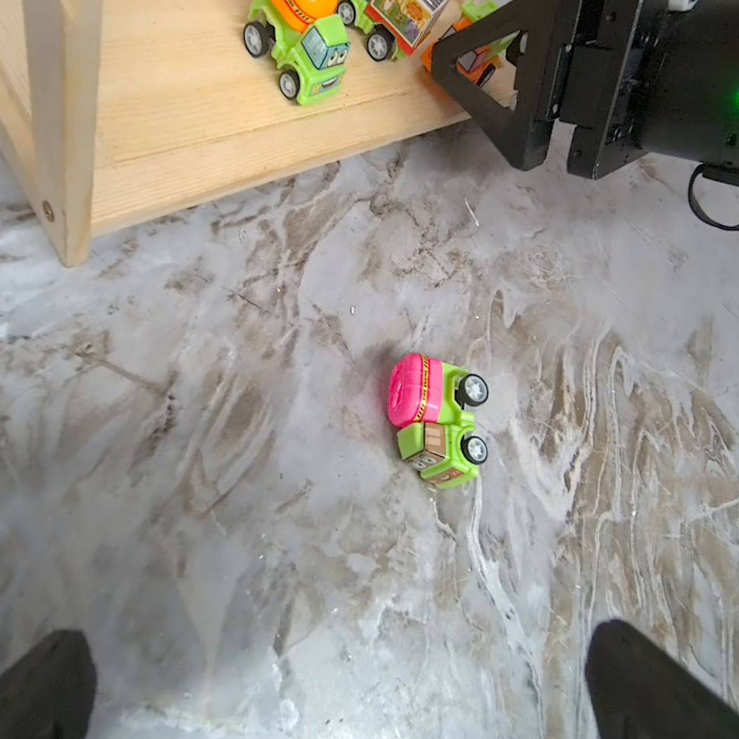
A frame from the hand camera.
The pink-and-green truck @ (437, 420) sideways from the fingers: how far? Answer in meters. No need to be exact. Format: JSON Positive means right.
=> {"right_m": 0.04}
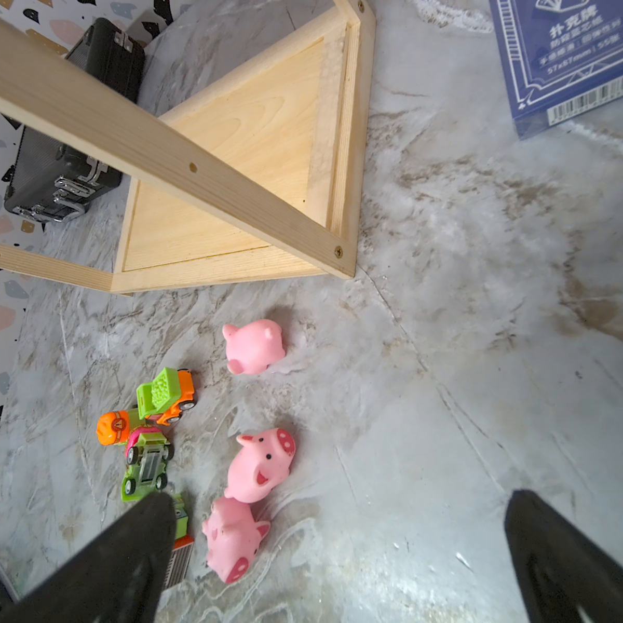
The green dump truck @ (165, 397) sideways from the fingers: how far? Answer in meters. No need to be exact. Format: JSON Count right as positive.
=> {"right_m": -0.14}
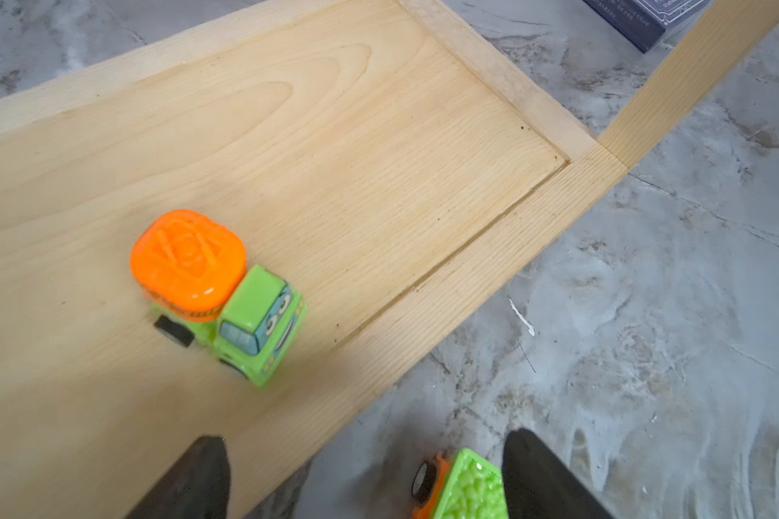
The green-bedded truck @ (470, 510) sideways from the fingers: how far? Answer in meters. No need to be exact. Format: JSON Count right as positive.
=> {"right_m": 0.03}
